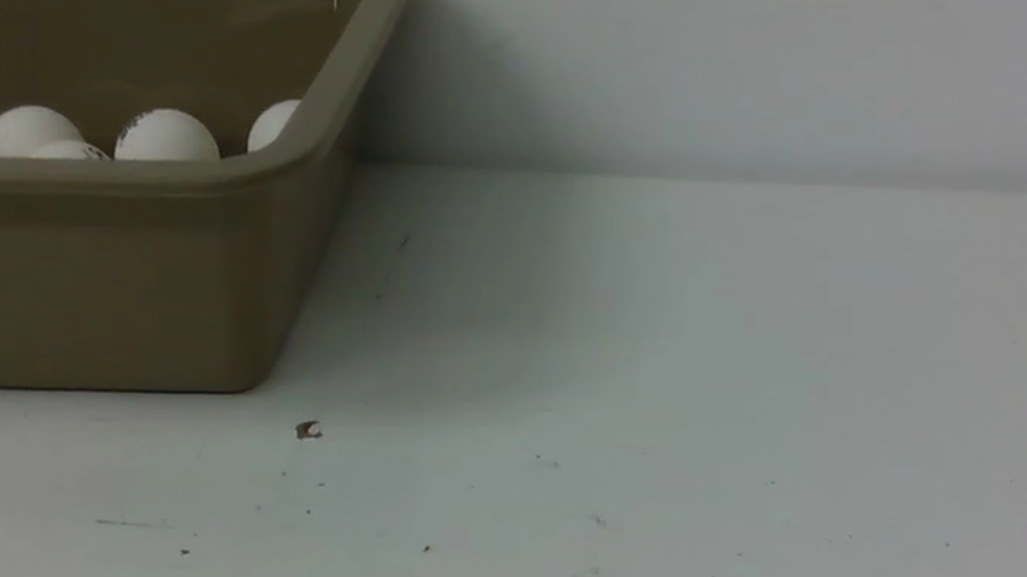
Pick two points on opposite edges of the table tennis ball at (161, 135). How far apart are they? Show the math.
Physical size ≈ 3.4 cm
Edge pixels: (121, 135), (211, 135)
Size in the image = 211 − 121 = 90 px
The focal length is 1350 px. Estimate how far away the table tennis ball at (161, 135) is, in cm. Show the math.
Depth = focal length × physical size ÷ size in the image = 1350 × 3.4 ÷ 90 = 51.0 cm
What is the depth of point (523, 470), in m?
0.409
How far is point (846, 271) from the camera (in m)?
0.505
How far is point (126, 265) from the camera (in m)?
0.397
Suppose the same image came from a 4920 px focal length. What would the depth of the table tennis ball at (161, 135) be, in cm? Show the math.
Depth = focal length × physical size ÷ size in the image = 4920 × 3.4 ÷ 90 = 185.9 cm
